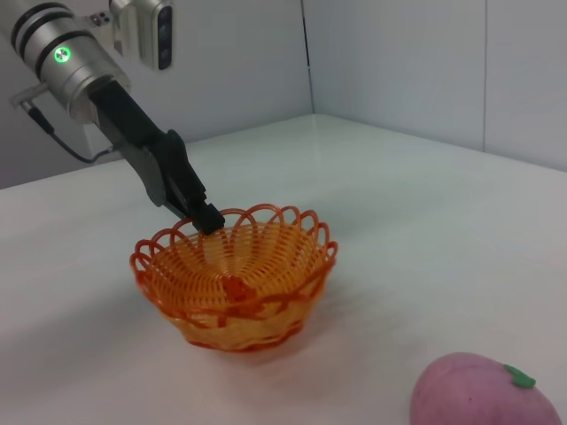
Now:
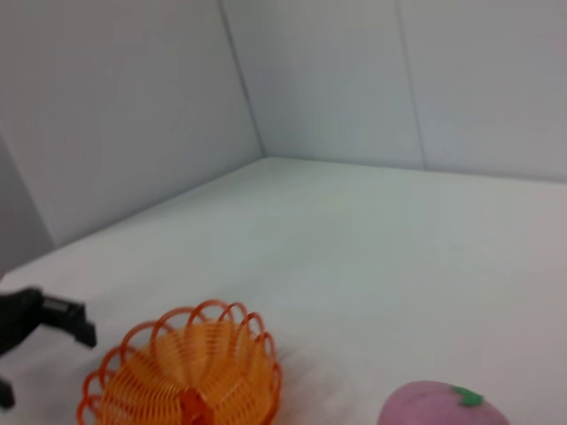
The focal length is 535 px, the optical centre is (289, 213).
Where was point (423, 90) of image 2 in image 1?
[501, 68]
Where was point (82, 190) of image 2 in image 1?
hidden
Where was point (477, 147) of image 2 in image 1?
[546, 137]
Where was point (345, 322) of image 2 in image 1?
[383, 285]
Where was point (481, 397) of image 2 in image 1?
[533, 381]
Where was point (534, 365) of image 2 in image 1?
out of view
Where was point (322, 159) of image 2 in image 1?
[374, 124]
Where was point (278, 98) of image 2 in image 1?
[341, 53]
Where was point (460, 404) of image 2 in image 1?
[511, 383]
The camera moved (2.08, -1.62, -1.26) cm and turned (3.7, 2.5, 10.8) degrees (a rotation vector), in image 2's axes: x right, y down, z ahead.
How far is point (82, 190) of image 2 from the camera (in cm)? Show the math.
Same point in image 1: hidden, so can't triangulate
Depth ≈ 86.3 cm
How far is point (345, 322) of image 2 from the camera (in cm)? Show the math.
Same point in image 1: (383, 285)
Lens distortion: small
Without the rotation = (383, 285) rotated by (-3.7, -2.5, -10.8) degrees = (375, 303)
Disparity in x = 375 - 345 = 30 px
Pixels from centre = 375 - 289 = 86 px
Depth = (focal length · move right - pixels from centre · move ahead) / disparity = (535 · 2.08 - 86 · (-1.26)) / 30 = (1112.8 - (-108.36)) / 30 = 1221.16 / 30 = 40.7 cm
